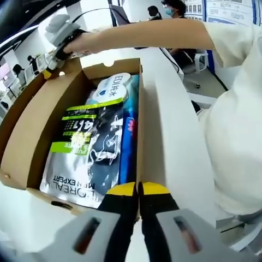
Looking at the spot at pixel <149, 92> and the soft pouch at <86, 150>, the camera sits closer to the soft pouch at <86, 150>.
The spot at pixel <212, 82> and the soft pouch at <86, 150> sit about 81.7 inches from each other.
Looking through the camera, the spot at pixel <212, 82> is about 56.1 inches away.
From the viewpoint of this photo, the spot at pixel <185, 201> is 5.6 inches away.
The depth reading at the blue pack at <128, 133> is 6.1 inches.
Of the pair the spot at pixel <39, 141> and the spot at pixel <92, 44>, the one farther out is the spot at pixel <92, 44>.
